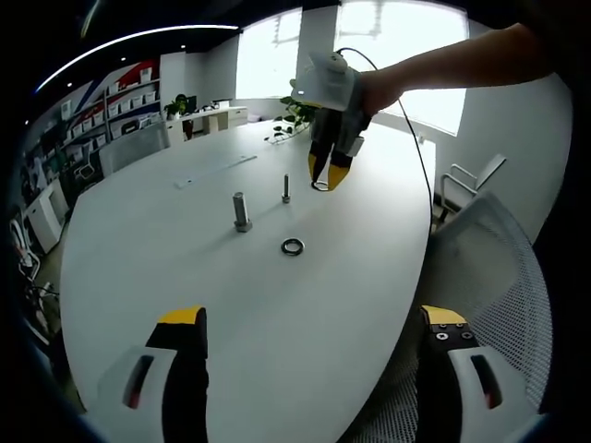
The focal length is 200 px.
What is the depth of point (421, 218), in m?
0.41
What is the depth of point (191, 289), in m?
0.23
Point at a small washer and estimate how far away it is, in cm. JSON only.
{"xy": [288, 242], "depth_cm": 31.5}
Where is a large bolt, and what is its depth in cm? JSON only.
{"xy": [243, 223], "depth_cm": 32.5}
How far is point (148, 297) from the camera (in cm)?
19.9
